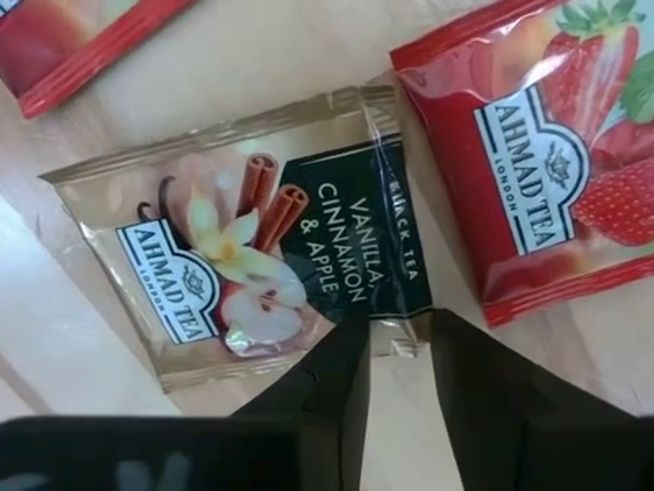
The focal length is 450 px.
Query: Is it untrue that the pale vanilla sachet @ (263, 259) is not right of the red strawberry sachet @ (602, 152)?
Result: no
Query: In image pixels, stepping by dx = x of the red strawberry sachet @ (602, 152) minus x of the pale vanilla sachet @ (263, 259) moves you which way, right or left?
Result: right
